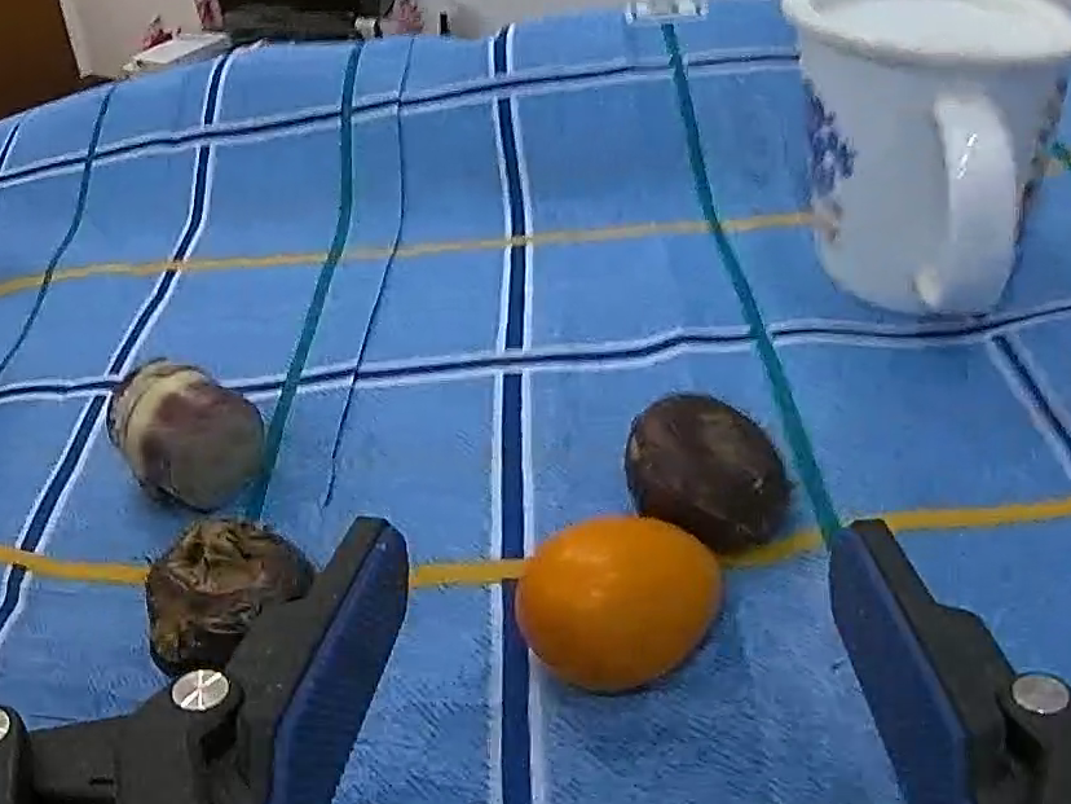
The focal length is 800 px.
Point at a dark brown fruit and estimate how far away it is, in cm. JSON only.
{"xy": [710, 473], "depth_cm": 17.3}
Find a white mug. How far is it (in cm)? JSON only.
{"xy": [930, 139], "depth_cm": 20.8}
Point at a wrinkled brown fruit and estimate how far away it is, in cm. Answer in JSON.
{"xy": [223, 588], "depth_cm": 15.1}
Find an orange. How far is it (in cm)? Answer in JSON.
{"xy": [616, 602], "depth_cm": 14.4}
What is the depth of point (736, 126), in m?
0.324
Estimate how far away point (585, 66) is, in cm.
33.3
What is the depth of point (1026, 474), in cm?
18.9
